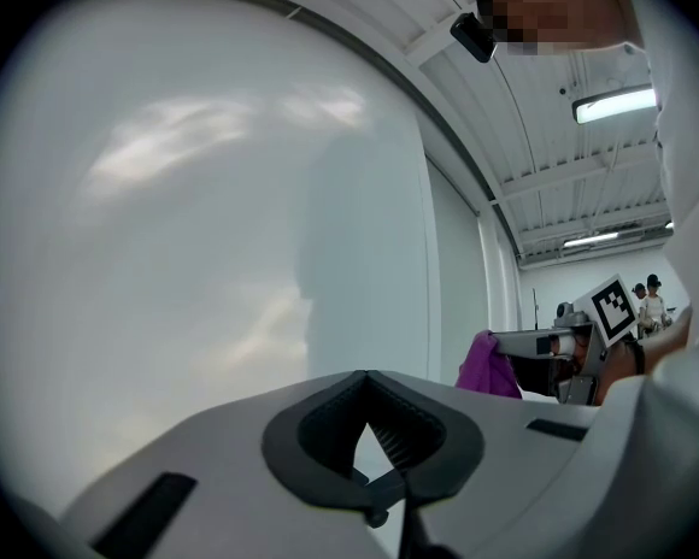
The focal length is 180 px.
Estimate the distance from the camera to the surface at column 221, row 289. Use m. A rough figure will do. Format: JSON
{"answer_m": 0.3}

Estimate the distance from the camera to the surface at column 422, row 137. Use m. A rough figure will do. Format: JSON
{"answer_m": 1.3}

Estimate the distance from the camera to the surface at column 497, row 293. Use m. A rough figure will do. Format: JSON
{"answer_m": 1.7}

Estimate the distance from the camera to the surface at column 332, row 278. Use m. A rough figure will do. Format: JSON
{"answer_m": 0.4}

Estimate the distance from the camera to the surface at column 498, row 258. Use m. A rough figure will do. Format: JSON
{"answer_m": 1.8}

